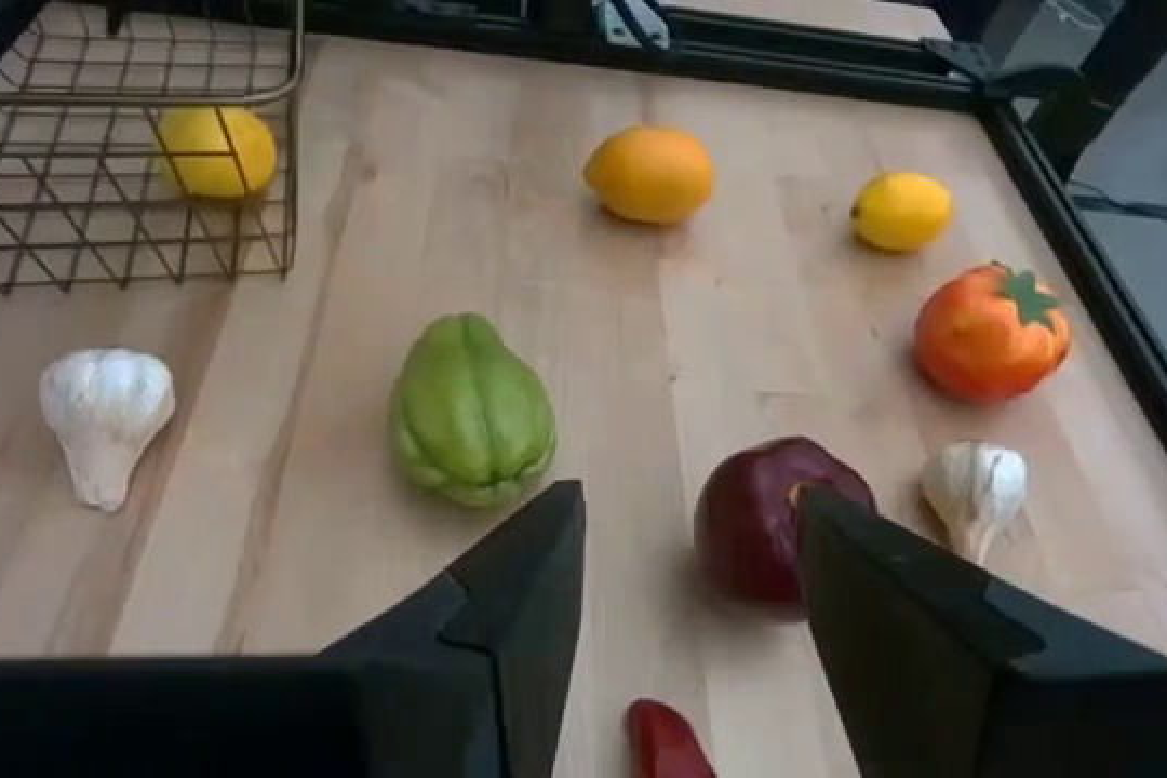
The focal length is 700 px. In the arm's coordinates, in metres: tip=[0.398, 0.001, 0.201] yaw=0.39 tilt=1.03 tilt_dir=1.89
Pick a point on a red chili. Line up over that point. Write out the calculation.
Red chili: pixel (668, 742)
Where the gripper would land: (591, 767)
Error right in the image ≈ 0.027 m
Error up in the image ≈ 0.005 m
Image right, in the arm's axes = (cos(yaw), sin(yaw)) = (cos(0.39), sin(0.39)) = (0.925, 0.380)
Image up, in the arm's axes = (-sin(yaw), cos(yaw)) = (-0.380, 0.925)
Move = error right × image right + error up × image up = 0.027 × (0.925, 0.380) + 0.005 × (-0.380, 0.925) = (0.023, 0.015) m
New position = tip + move = (0.398, 0.001) + (0.023, 0.015) = (0.421, 0.016) m
Distance to move = √(0.023² + 0.015²) = 0.027 m
Already lined up (within 0.02 m)? 0.027 ≥ 0.02, so no
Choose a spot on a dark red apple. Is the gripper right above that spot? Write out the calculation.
Dark red apple: pixel (766, 519)
Where the gripper would land: (591, 767)
Error right in the image ≈ 0.056 m
Error up in the image ≈ 0.071 m
Image right, in the arm's axes = (cos(yaw), sin(yaw)) = (cos(0.39), sin(0.39)) = (0.925, 0.380)
Image up, in the arm's axes = (-sin(yaw), cos(yaw)) = (-0.380, 0.925)
Move = error right × image right + error up × image up = 0.056 × (0.925, 0.380) + 0.071 × (-0.380, 0.925) = (0.025, 0.087) m
New position = tip + move = (0.398, 0.001) + (0.025, 0.087) = (0.423, 0.088) m
Distance to move = √(0.025² + 0.087²) = 0.091 m
Lined up (within 0.02 m)? 0.091 ≥ 0.02, so no
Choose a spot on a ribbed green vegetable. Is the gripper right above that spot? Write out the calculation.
Ribbed green vegetable: pixel (470, 407)
Where the gripper would land: (591, 767)
Error right in the image ≈ -0.060 m
Error up in the image ≈ 0.122 m
Image right, in the arm's axes = (cos(yaw), sin(yaw)) = (cos(0.39), sin(0.39)) = (0.925, 0.380)
Image up, in the arm's axes = (-sin(yaw), cos(yaw)) = (-0.380, 0.925)
Move = error right × image right + error up × image up = -0.060 × (0.925, 0.380) + 0.122 × (-0.380, 0.925) = (-0.102, 0.090) m
New position = tip + move = (0.398, 0.001) + (-0.102, 0.090) = (0.296, 0.091) m
Distance to move = √((-0.102)² + 0.090²) = 0.136 m
Lined up (within 0.02 m)? 0.136 ≥ 0.02, so no
